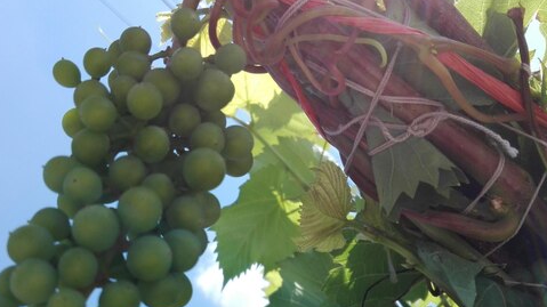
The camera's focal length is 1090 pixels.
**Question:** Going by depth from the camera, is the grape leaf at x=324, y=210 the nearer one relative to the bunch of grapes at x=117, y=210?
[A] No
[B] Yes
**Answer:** A

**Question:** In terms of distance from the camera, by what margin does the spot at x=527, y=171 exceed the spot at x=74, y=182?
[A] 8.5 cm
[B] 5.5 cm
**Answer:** A

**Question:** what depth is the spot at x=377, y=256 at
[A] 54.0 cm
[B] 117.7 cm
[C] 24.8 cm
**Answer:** A

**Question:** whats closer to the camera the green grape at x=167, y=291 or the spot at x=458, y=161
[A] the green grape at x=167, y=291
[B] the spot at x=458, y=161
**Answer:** A

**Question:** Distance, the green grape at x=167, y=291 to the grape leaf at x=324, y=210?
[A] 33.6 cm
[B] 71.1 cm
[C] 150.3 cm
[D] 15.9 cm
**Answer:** D

